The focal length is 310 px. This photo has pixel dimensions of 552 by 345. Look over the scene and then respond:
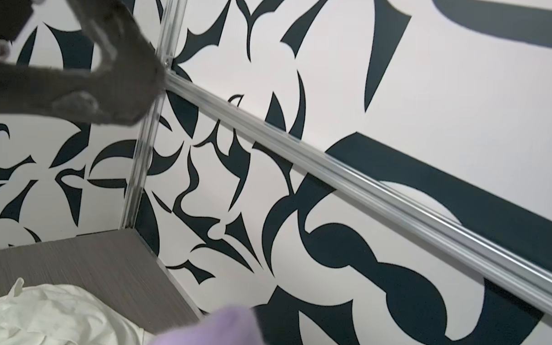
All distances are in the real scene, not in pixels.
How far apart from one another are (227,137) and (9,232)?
22.03 inches

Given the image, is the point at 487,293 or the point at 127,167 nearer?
the point at 487,293

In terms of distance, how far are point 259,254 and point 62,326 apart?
358 millimetres

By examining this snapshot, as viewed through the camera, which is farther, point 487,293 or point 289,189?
point 289,189

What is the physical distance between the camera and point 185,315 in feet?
2.03

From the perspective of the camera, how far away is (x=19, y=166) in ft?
1.87

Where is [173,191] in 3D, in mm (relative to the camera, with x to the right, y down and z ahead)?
(-263, 44, 744)

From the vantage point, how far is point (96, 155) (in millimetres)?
700

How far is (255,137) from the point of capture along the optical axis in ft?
1.83

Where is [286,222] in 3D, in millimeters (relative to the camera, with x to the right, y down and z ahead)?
(15, 87, 564)

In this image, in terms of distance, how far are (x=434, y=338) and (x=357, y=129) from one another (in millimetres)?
284

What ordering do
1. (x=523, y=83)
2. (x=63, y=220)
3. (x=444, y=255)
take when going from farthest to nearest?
(x=63, y=220) > (x=444, y=255) > (x=523, y=83)

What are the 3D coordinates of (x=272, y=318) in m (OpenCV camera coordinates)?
(-0.008, 0.266, 0.579)

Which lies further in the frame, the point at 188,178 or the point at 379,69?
the point at 188,178

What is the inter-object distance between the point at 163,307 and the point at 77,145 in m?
0.41

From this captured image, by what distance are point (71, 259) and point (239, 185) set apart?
41.6cm

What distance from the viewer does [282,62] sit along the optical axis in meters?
0.56

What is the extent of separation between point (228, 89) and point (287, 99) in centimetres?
14.5

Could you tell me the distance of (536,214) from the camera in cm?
39.3

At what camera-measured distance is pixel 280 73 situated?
22.24 inches

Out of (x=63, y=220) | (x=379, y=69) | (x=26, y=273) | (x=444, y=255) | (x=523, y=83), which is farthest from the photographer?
(x=63, y=220)

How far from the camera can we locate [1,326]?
0.31 meters

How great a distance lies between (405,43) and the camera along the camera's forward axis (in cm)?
45.9
